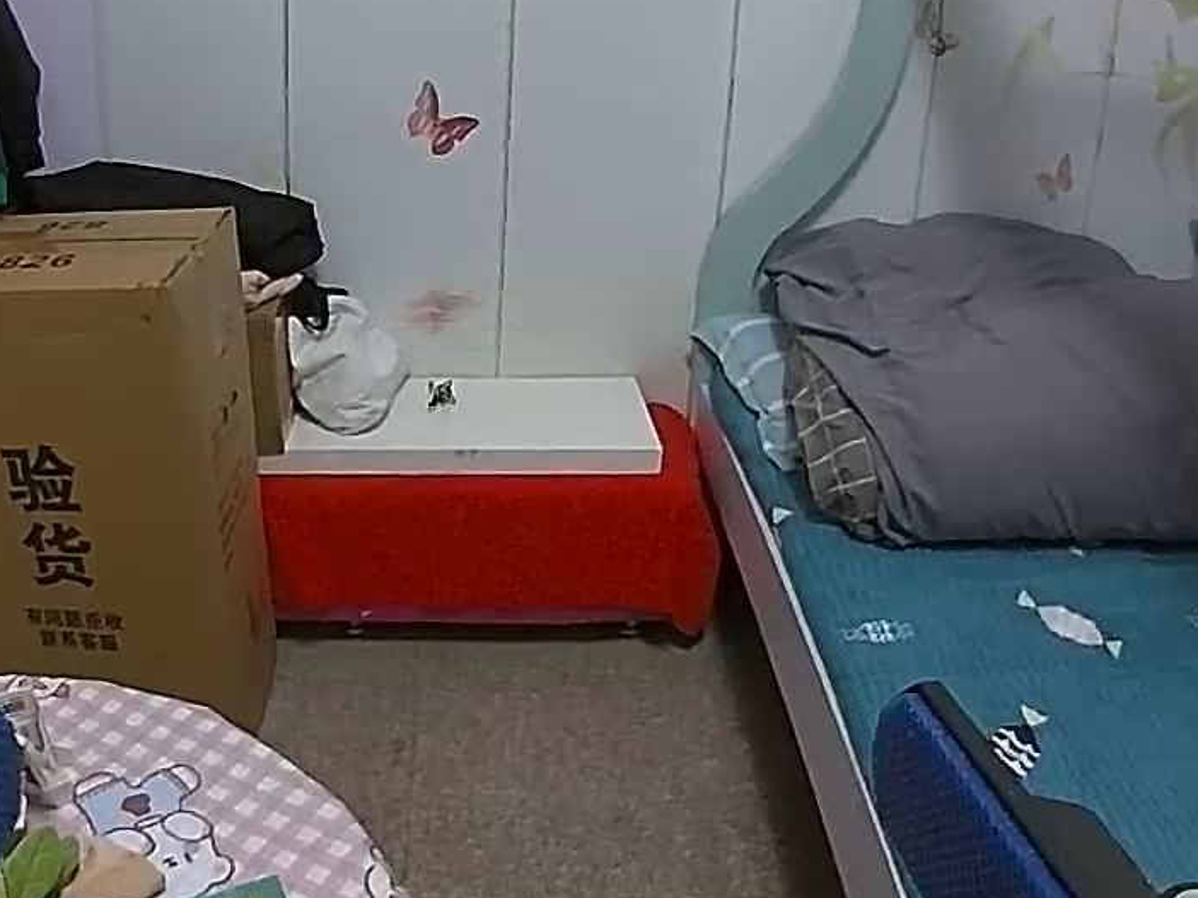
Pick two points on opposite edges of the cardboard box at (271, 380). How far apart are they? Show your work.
Real size ≈ 25.3 cm
Opposite edges: (266, 303), (276, 455)
Size in pixels = √((276 - 266)² + (455 - 303)²) = 152 px
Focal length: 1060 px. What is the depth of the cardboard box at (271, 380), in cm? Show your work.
Depth = focal length · real size / size in pixels = 1060 · 25.3 / 152 = 176.4 cm
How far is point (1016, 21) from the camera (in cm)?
169.7
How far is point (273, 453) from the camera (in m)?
1.747
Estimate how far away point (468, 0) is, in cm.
174.5
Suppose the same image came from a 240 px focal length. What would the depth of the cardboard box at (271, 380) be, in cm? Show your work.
Depth = focal length · real size / size in pixels = 240 · 25.3 / 152 = 39.9 cm
